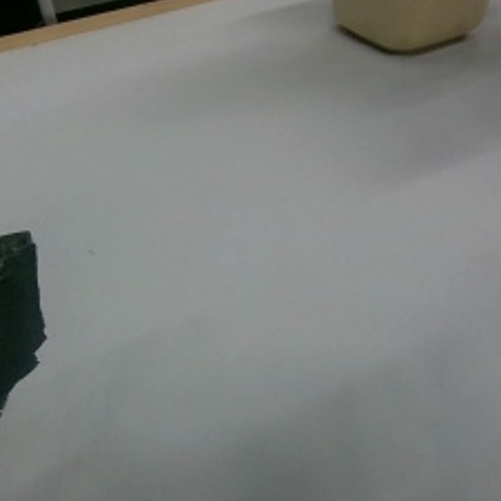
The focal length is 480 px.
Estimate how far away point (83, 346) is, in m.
0.165
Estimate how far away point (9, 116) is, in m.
0.287
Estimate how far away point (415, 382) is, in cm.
14.8
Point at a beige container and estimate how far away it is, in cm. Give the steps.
Position in the image: (413, 7)
Edge pixels: (335, 11), (486, 11)
Span in pixels = 486 - 335 = 151 px
Physical span ≈ 9.7 cm
Depth = focal length × physical span / span in pixels = 480 × 9.7 / 151 = 30.8 cm
